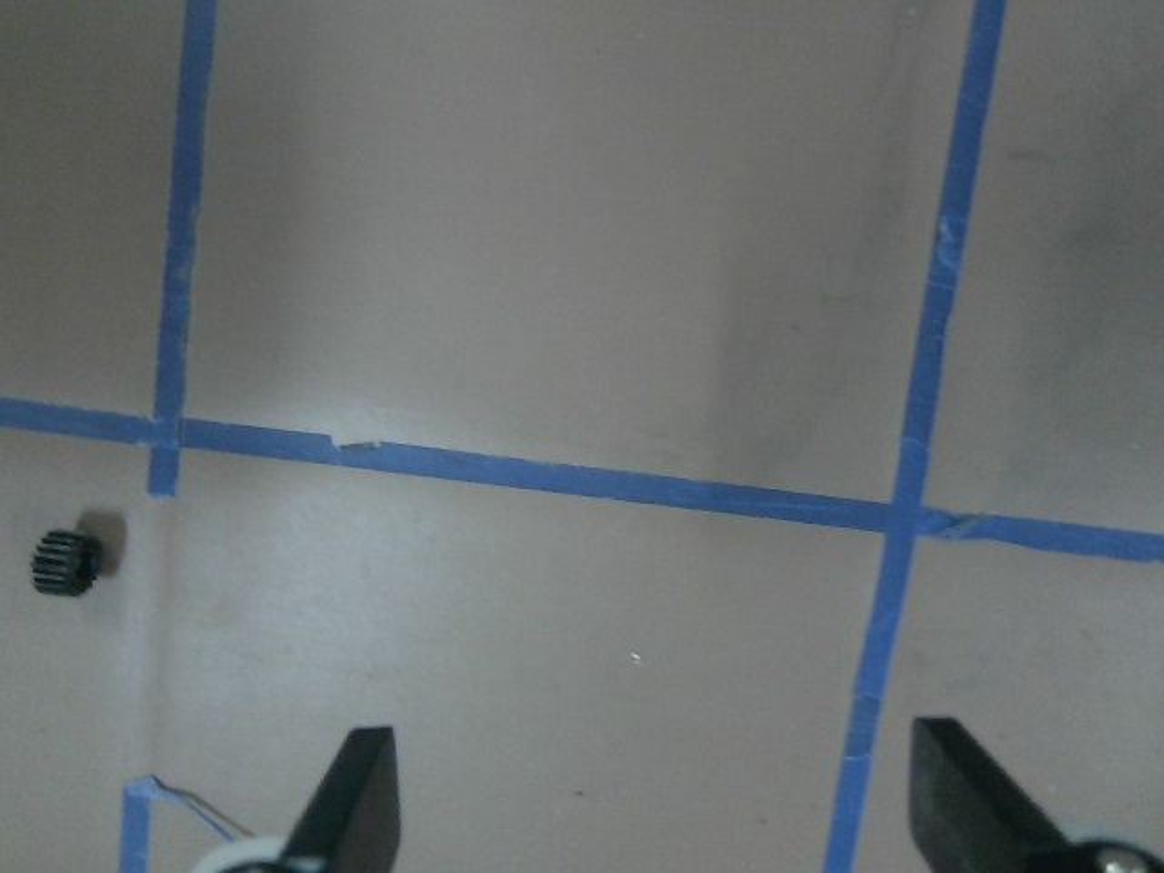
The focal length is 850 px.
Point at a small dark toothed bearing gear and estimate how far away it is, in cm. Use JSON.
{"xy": [66, 562], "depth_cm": 27.5}
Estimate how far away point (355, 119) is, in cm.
26.8
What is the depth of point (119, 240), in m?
0.274
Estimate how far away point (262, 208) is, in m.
0.272
